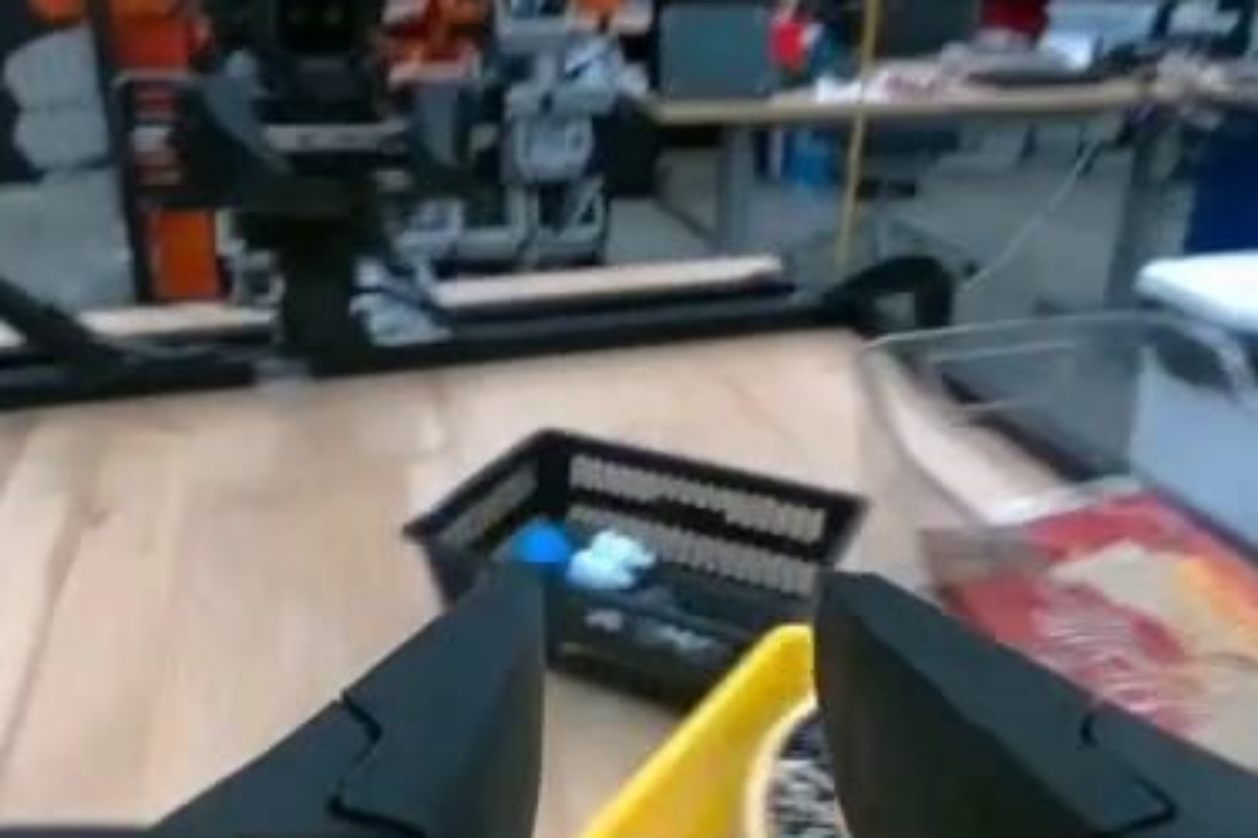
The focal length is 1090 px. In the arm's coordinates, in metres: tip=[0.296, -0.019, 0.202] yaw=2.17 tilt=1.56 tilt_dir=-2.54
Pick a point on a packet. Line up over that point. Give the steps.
Packet: pixel (1162, 617)
Spot straight below the gripper: below the picture
Gap right in the picture ≈ 0.189 m
Gap up in the picture ≈ 0.232 m
Picture right, in the arm's axes = (cos(yaw), sin(yaw)) = (cos(2.17), sin(2.17)) = (-0.564, 0.826)
Picture up, in the arm's axes = (-sin(yaw), cos(yaw)) = (-0.826, -0.564)
Move = gap right × picture right + gap up × picture up = 0.189 × (-0.564, 0.826) + 0.232 × (-0.826, -0.564) = (-0.298, 0.025) m
New position = tip + move = (0.296, -0.019) + (-0.298, 0.025) = (-0.002, 0.006) m
Length of the move = √((-0.298)² + 0.025²) = 0.299 m
Lined up already (within 0.02 m)? 0.299 ≥ 0.02, so no
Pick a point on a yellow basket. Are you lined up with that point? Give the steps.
Yellow basket: pixel (647, 785)
Spot straight below the gripper: below the picture
Gap right in the picture ≈ 0.004 m
Gap up in the picture ≈ 0.139 m
Picture right, in the arm's axes = (cos(yaw), sin(yaw)) = (cos(2.17), sin(2.17)) = (-0.564, 0.826)
Picture up, in the arm's axes = (-sin(yaw), cos(yaw)) = (-0.826, -0.564)
Move = gap right × picture right + gap up × picture up = 0.004 × (-0.564, 0.826) + 0.139 × (-0.826, -0.564) = (-0.117, -0.075) m
New position = tip + move = (0.296, -0.019) + (-0.117, -0.075) = (0.179, -0.094) m
Length of the move = √((-0.117)² + (-0.075)²) = 0.139 m
Lined up (within 0.02 m)? 0.139 ≥ 0.02, so no
